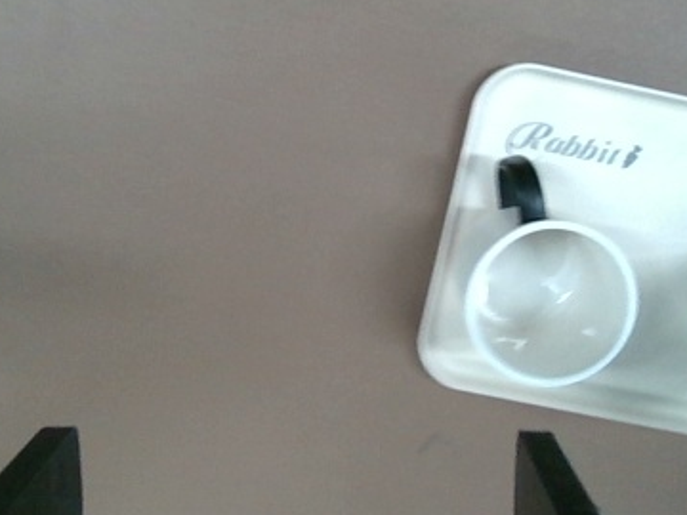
depth at the point at (x=579, y=103): 18.6 inches
the point at (x=325, y=61) camera range: 18.5 inches
estimated depth of the point at (x=390, y=407): 20.6 inches
the point at (x=420, y=140) depth: 19.0 inches
direct distance the point at (x=420, y=140)–the point at (x=390, y=407): 7.3 inches
the point at (x=317, y=361) depth: 20.3 inches
